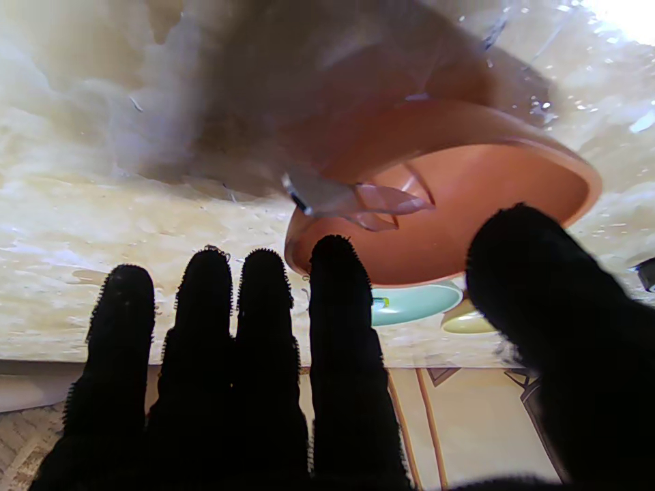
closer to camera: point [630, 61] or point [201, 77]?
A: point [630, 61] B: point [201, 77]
B: point [201, 77]
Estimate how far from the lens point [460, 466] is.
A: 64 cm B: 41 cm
A: 64 cm
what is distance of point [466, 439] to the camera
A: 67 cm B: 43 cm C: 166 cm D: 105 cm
A: 67 cm
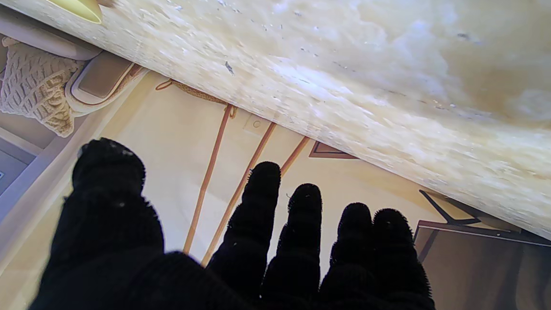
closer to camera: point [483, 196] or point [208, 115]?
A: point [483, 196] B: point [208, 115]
A: point [483, 196]
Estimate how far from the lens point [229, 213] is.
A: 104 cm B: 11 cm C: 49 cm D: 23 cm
C: 49 cm
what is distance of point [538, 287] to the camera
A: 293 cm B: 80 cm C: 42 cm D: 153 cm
C: 42 cm
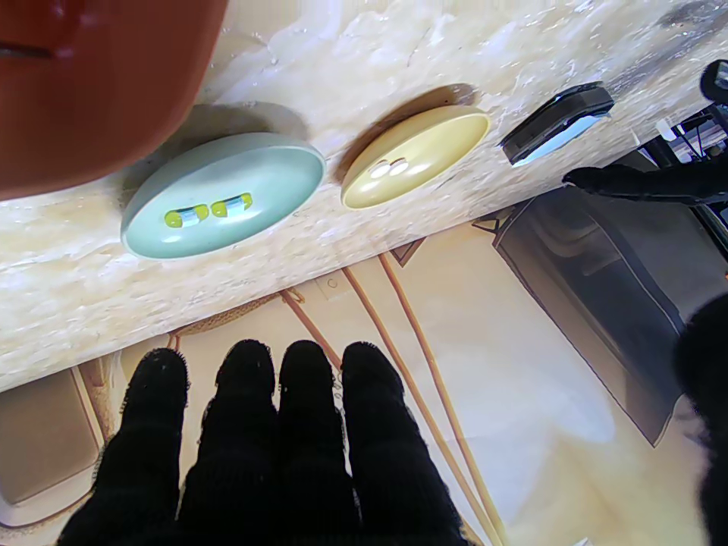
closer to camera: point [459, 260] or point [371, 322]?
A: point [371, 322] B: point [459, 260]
A: point [371, 322]
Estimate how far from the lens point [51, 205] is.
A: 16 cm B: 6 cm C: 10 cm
A: 16 cm
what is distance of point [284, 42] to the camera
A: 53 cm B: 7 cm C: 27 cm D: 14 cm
D: 14 cm
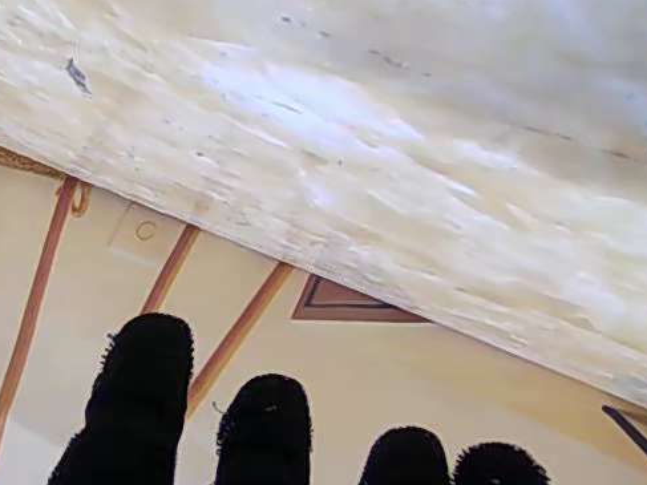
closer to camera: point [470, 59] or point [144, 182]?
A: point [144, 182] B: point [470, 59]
B: point [470, 59]
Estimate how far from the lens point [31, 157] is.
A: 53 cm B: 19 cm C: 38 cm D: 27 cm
A: 53 cm
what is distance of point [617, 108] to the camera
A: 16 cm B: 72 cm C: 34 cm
A: 16 cm
